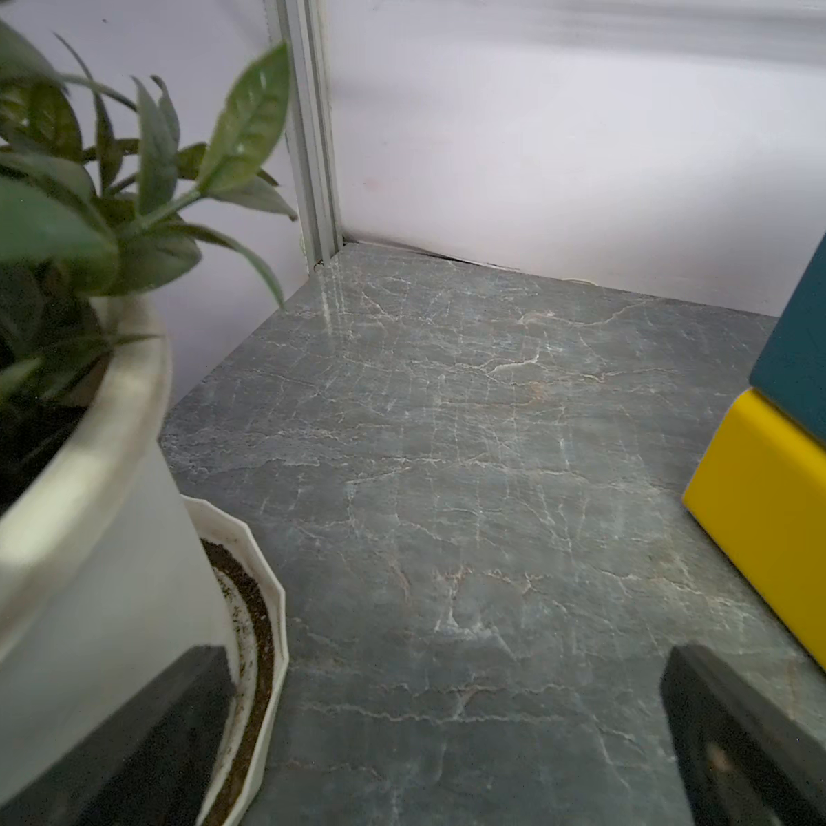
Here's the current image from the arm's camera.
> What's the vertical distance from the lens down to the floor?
It's 20.0 cm up.
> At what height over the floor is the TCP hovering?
The drop is 9.9 cm.
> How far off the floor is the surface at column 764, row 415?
Its height is 7.5 cm.
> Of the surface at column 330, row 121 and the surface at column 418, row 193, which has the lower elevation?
It's the surface at column 418, row 193.
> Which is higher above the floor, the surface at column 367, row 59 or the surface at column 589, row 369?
The surface at column 367, row 59 is higher.
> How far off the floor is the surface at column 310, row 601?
Its height is 0.0 cm.
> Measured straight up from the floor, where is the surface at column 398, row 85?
It's 12.9 cm up.
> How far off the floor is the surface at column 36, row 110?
Its height is 17.4 cm.
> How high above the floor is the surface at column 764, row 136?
Its height is 11.6 cm.
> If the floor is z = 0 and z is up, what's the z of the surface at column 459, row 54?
Its height is 15.1 cm.
